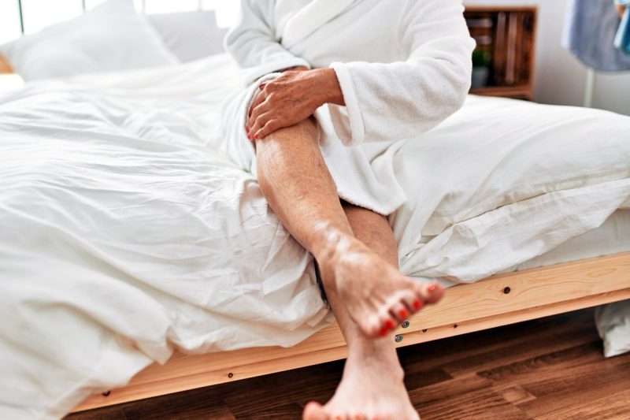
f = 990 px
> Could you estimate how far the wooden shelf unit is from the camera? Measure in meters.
about 4.49 m
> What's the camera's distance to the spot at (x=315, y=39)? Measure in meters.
about 2.40 m
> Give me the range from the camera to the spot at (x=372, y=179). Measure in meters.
about 2.11 m
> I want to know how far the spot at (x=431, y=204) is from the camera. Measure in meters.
about 2.08 m
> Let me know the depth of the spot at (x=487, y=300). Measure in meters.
about 2.19 m
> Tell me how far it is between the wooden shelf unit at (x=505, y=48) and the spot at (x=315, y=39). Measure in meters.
about 2.29 m
